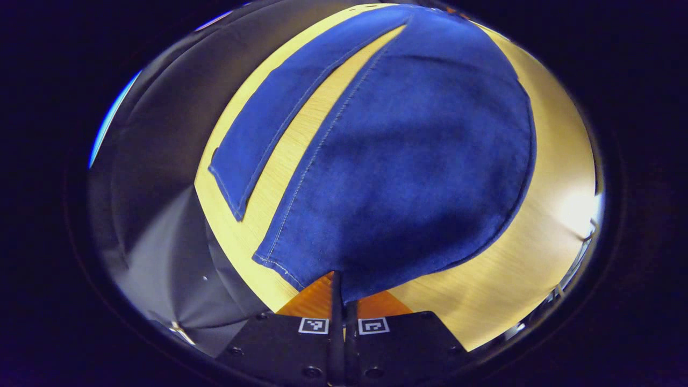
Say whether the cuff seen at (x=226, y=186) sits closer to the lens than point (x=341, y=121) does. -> No
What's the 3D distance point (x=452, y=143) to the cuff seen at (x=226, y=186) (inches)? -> Roughly 12.2 inches
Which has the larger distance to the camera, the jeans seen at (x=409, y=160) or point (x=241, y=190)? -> Point (x=241, y=190)
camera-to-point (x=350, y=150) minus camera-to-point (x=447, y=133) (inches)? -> Roughly 1.6 inches
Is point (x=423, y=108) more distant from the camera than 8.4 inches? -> No
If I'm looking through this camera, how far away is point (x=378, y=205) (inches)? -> Roughly 5.1 inches
